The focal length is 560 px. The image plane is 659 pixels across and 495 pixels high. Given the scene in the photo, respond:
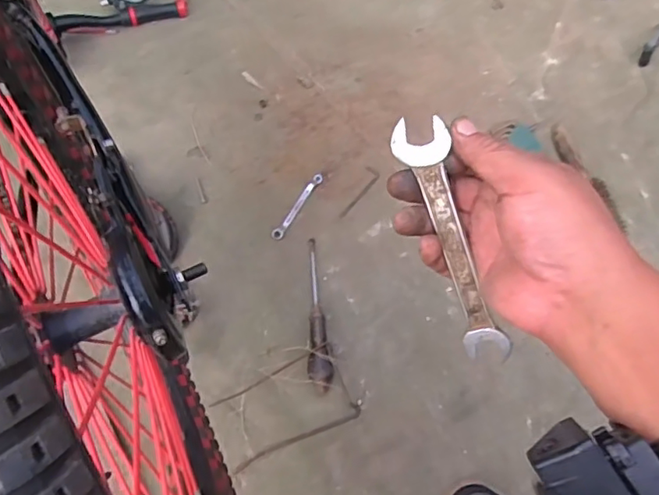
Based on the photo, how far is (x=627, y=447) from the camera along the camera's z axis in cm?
25.0

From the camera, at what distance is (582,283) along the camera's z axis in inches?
10.74

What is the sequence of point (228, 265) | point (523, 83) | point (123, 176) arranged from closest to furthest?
point (123, 176) < point (228, 265) < point (523, 83)

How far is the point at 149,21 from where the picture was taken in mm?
1060

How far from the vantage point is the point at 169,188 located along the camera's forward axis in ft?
2.942

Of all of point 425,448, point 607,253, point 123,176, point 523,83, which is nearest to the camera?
point 607,253

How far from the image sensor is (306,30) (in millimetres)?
1086

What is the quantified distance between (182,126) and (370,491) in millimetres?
644

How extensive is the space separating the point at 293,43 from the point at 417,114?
0.904 feet

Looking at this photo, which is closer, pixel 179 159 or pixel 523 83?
pixel 179 159

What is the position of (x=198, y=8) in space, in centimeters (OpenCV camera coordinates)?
(-25.5, -46.4, 108.7)

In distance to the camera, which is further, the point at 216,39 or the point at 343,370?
the point at 216,39

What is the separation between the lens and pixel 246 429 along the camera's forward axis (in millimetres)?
746

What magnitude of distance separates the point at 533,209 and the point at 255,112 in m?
0.773

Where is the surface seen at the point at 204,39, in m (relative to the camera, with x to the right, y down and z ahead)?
(-0.237, -0.394, 1.062)

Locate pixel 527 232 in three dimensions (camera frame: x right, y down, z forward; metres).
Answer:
(0.098, -0.008, 0.280)

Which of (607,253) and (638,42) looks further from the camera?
(638,42)

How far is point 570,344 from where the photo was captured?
0.284m

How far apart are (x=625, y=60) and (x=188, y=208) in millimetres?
834

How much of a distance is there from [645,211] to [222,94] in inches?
28.88

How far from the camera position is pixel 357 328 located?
2.686 ft

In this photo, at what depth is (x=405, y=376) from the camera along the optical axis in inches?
30.81

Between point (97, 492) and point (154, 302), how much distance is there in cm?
19.5
